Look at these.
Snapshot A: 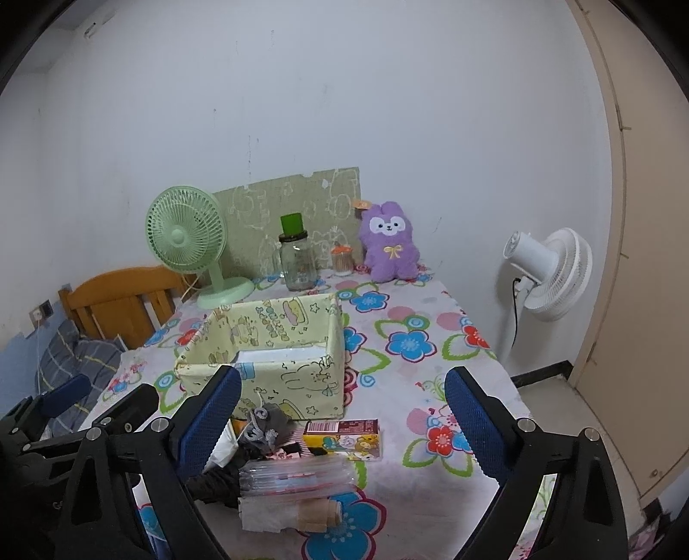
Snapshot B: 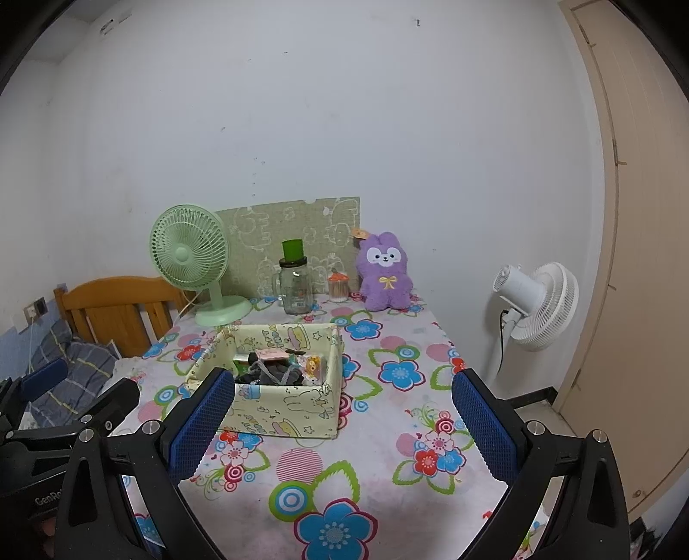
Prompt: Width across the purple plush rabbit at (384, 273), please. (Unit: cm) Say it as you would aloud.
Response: thirteen centimetres

